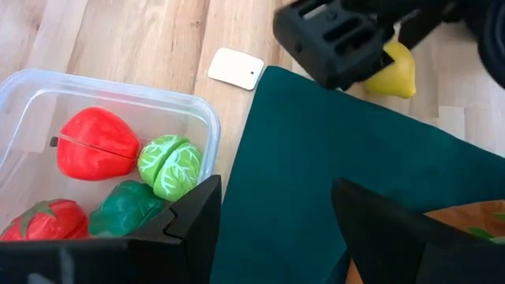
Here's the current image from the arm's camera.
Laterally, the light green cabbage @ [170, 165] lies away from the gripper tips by 7 cm to the left.
